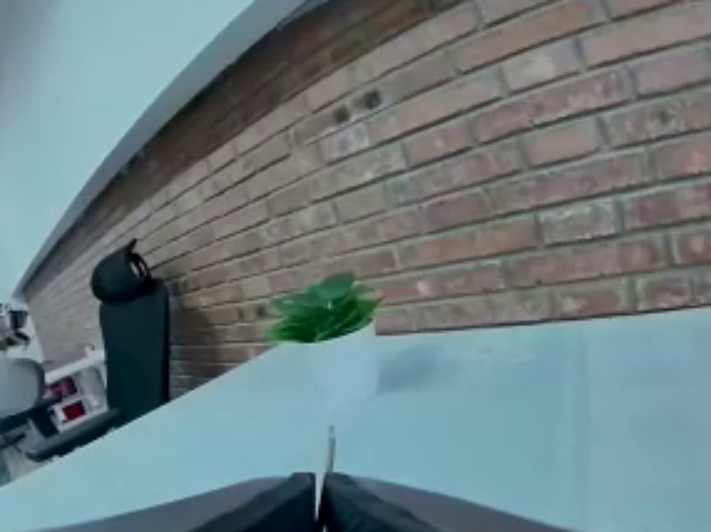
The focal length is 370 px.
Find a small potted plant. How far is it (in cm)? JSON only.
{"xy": [329, 314], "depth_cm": 45.8}
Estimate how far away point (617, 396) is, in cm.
30.7
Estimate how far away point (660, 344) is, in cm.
36.2
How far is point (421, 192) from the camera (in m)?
0.622
